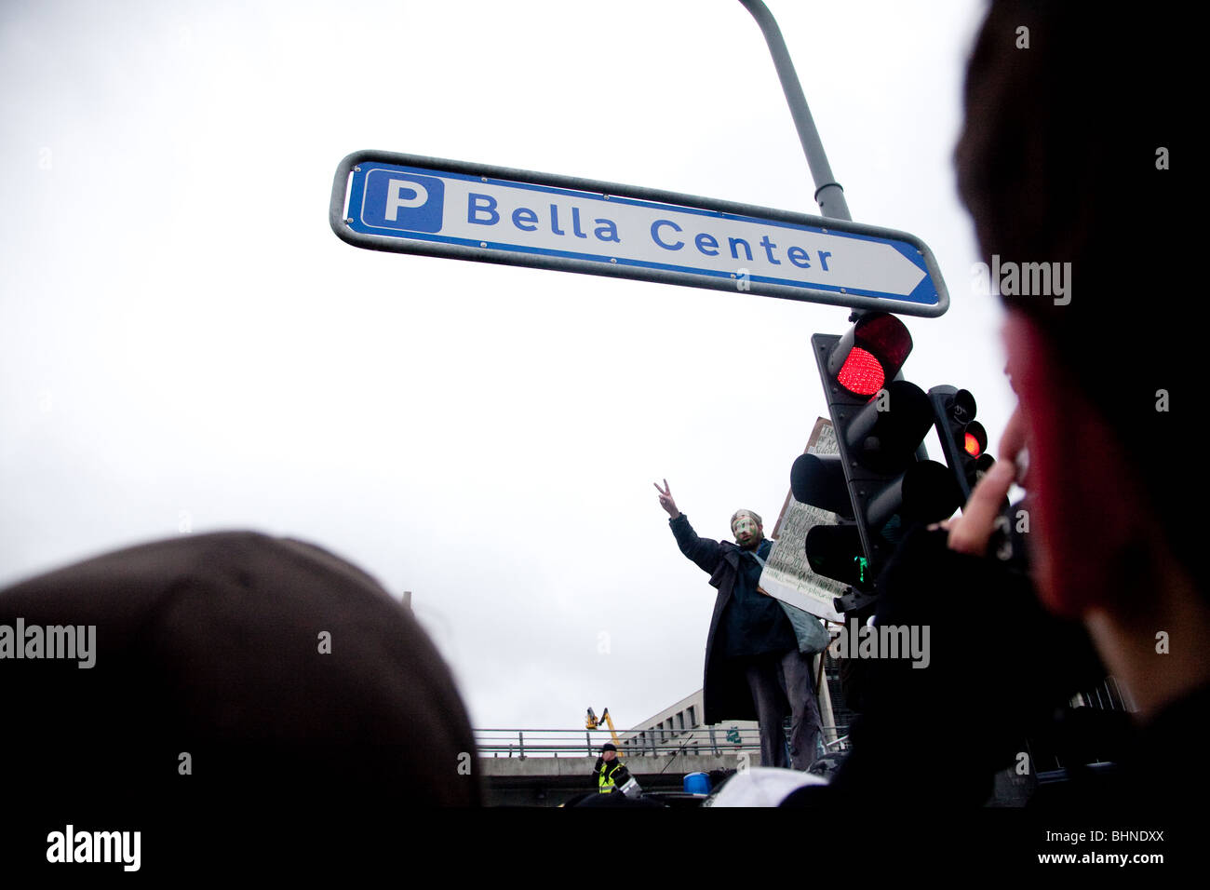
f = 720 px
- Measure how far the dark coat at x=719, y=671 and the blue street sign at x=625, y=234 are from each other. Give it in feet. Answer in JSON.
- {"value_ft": 8}
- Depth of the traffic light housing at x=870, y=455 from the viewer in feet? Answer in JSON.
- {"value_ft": 9}
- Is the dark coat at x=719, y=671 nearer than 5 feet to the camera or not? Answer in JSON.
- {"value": false}
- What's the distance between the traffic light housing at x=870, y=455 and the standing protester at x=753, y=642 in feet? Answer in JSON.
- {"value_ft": 5}
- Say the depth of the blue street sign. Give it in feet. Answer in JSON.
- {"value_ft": 9}
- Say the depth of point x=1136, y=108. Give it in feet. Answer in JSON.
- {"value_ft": 3}
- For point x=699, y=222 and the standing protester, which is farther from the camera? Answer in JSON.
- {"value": "standing protester"}
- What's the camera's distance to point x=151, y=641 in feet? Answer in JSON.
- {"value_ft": 4}
